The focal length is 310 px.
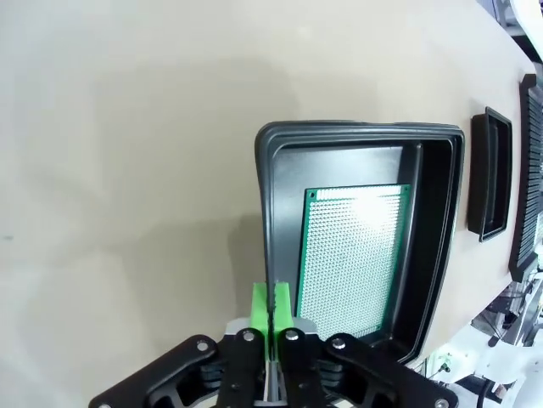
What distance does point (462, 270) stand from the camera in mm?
409

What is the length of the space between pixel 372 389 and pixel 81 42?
8.93 inches

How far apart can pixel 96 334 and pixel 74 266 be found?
0.168 feet

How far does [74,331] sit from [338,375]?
17.1 cm

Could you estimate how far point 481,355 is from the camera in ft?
1.97

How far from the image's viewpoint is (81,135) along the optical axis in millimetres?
152

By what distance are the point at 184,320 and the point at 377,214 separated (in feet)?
0.50

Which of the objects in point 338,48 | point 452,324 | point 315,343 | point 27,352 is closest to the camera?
point 315,343

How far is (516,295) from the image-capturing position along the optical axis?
1.33 metres

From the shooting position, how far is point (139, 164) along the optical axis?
17.3 cm

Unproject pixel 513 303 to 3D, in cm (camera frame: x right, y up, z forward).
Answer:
(145.1, -56.7, 135.7)

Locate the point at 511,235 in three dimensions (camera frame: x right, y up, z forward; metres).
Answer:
(0.532, -0.061, 0.530)

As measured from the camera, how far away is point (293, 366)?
9.8 cm

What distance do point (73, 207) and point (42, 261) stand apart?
4.1 cm

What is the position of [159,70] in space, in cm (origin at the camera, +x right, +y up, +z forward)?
(-6.9, 8.5, 16.7)

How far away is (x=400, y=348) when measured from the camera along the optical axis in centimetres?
21.7

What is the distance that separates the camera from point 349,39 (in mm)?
233

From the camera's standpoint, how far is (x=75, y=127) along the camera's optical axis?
15.0 cm

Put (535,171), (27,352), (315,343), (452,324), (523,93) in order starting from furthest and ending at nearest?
1. (535,171)
2. (523,93)
3. (452,324)
4. (27,352)
5. (315,343)

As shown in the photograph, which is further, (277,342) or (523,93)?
(523,93)

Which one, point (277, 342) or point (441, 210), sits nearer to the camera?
point (277, 342)

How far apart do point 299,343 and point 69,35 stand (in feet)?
0.68

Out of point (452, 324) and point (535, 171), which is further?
point (535, 171)
